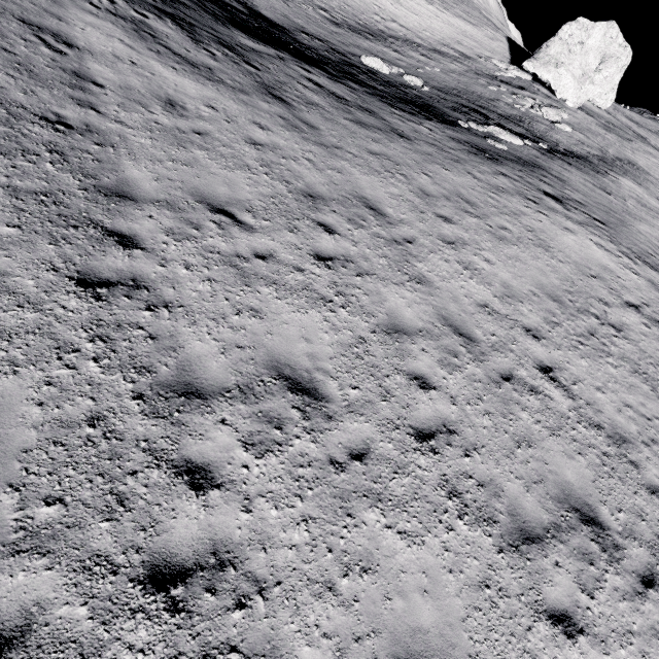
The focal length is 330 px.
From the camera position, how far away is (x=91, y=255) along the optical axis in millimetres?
5238

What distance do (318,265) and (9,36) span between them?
8.70 m

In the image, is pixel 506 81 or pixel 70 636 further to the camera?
pixel 506 81

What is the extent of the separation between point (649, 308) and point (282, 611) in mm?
14460

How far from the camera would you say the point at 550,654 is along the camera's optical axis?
467cm

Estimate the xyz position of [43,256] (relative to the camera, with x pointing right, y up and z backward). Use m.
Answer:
(-4.27, 1.09, -4.93)

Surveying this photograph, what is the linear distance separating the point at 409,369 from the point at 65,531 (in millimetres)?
5429

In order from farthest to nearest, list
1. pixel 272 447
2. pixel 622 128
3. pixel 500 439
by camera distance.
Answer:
1. pixel 622 128
2. pixel 500 439
3. pixel 272 447

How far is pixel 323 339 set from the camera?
607 cm

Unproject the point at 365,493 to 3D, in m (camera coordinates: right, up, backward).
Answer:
(0.53, -2.43, -4.88)

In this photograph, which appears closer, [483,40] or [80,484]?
[80,484]

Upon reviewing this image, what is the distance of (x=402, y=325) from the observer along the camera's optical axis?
698cm

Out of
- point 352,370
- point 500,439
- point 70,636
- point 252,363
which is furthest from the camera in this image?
point 500,439

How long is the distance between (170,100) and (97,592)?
1011 cm

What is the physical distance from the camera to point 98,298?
492cm

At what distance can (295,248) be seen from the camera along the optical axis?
7051mm

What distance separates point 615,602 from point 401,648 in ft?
13.6

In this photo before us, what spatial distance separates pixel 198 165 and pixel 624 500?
37.5ft

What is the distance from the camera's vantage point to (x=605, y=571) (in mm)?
5688

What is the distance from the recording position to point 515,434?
21.5 ft

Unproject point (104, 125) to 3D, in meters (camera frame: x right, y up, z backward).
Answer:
(-4.81, 4.37, -7.04)

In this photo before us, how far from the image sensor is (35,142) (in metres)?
6.03

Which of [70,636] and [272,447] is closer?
[70,636]
